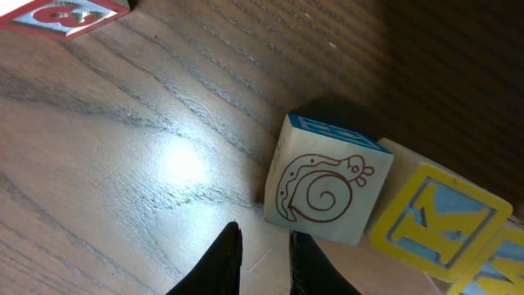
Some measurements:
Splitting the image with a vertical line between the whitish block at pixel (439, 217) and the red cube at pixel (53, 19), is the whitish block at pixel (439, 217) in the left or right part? right
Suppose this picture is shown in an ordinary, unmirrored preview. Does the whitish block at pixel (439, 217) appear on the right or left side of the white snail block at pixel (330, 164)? right
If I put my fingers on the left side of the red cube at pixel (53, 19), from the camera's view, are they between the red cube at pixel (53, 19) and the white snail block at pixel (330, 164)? no
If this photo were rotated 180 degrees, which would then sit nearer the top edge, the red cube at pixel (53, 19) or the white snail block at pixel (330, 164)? the white snail block
